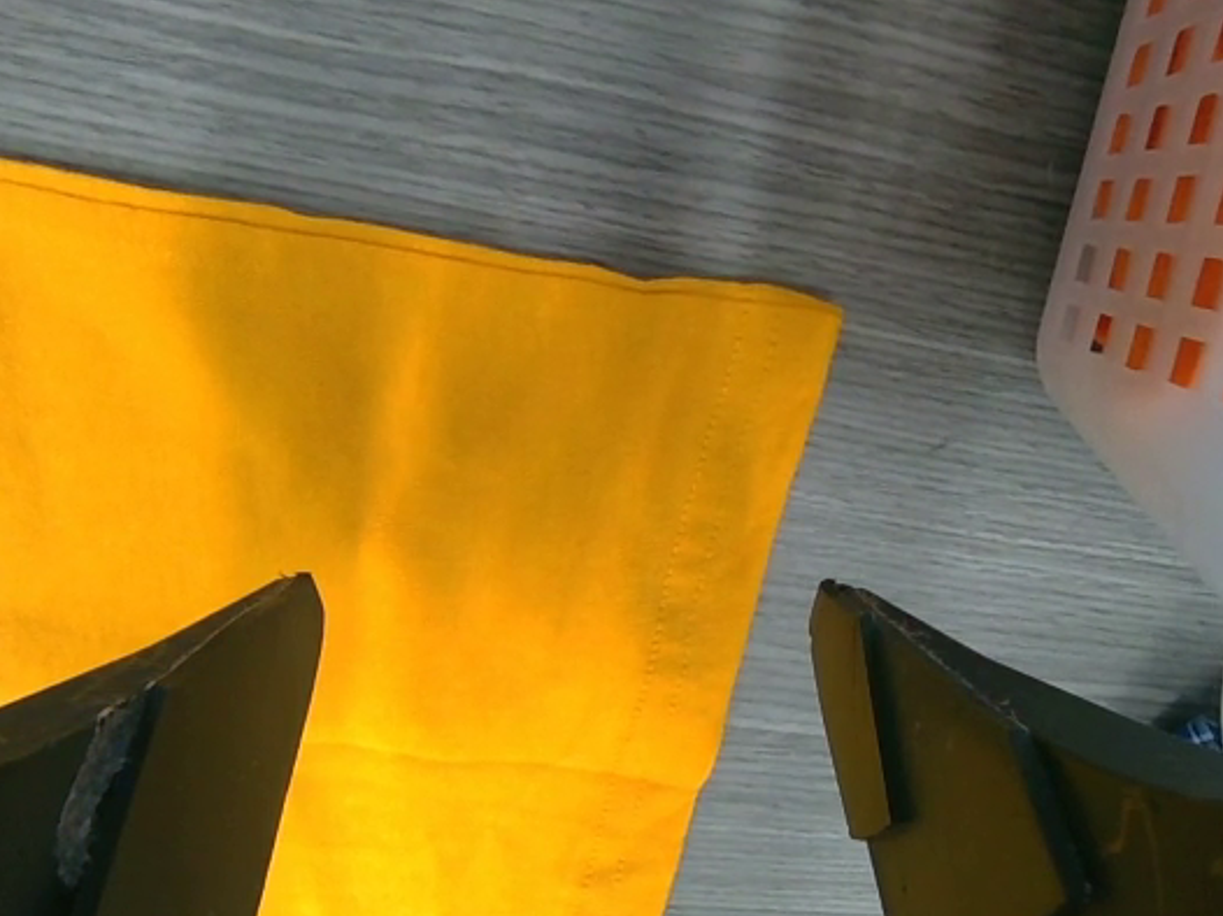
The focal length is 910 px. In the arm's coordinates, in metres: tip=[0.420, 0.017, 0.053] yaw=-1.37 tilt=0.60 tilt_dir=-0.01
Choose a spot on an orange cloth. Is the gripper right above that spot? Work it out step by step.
Orange cloth: at (129, 405)
Where the gripper would land: (545, 536)
Offset right in the image ≈ -0.077 m
Offset up in the image ≈ 0.029 m
Image right, in the arm's axes = (cos(yaw), sin(yaw)) = (cos(-1.37), sin(-1.37)) = (0.199, -0.980)
Image up, in the arm's axes = (-sin(yaw), cos(yaw)) = (0.980, 0.199)
Move = offset right · image right + offset up · image up = -0.077 · (0.199, -0.980) + 0.029 · (0.980, 0.199) = (0.013, 0.081) m
Target = tip + move = (0.420, 0.017) + (0.013, 0.081) = (0.433, 0.098) m
Distance to move = √(0.013² + 0.081²) = 0.082 m
Lined up (within 0.02 m)? 0.082 ≥ 0.02, so no
